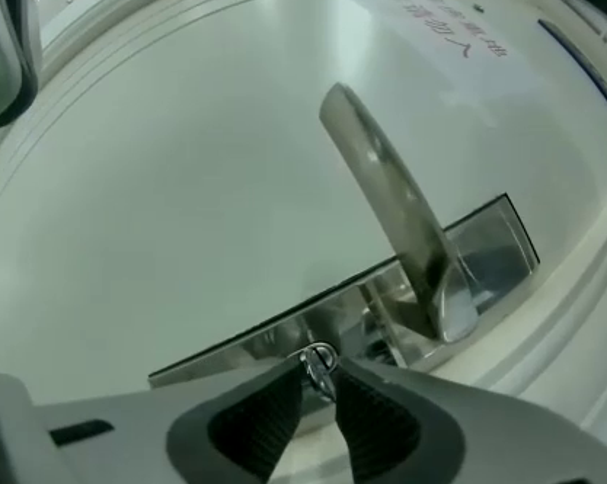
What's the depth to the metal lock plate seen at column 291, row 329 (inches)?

about 5.0 inches

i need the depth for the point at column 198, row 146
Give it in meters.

about 0.175 meters

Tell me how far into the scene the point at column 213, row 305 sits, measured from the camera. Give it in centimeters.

about 14.1 centimeters

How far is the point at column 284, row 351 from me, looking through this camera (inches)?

about 4.8 inches

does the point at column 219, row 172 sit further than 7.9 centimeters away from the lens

yes

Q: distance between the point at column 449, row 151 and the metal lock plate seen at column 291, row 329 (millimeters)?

about 184 millimeters

